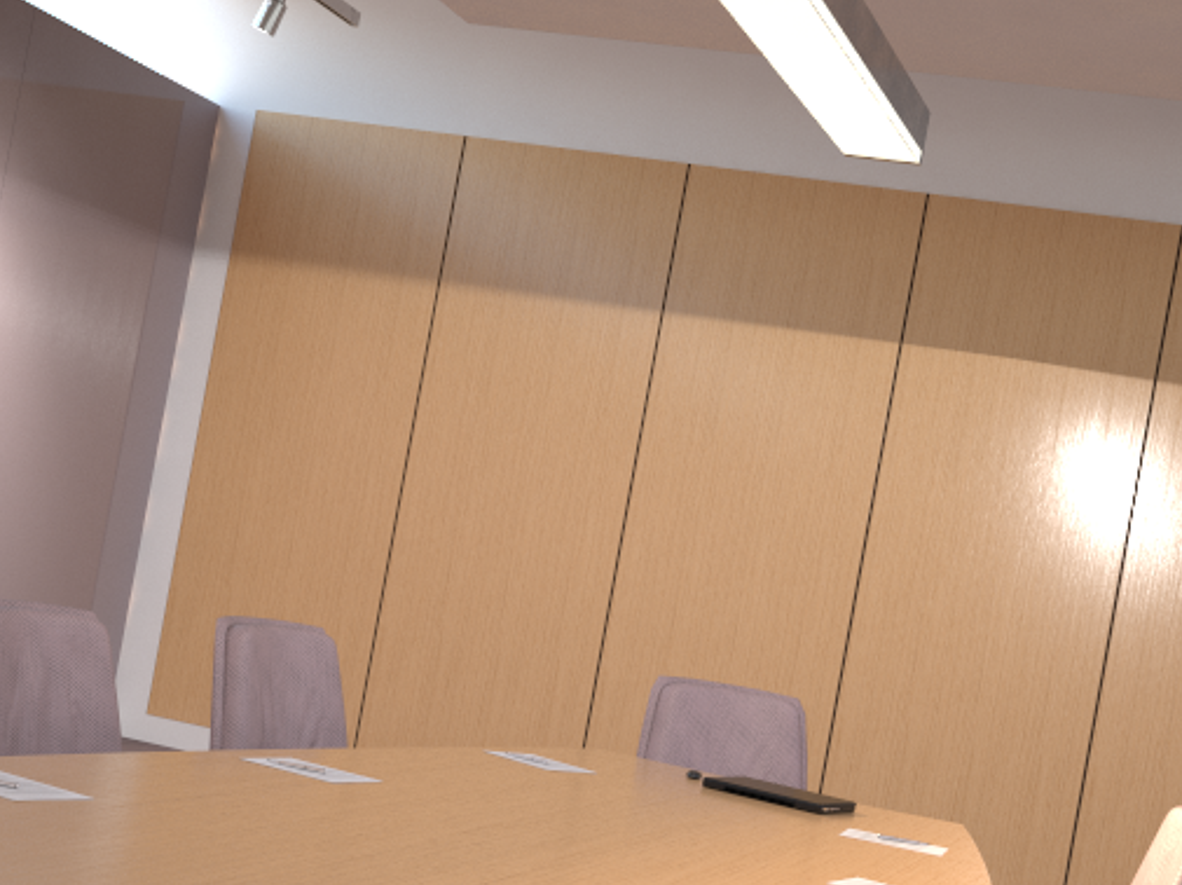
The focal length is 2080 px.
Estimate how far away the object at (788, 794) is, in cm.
513.1
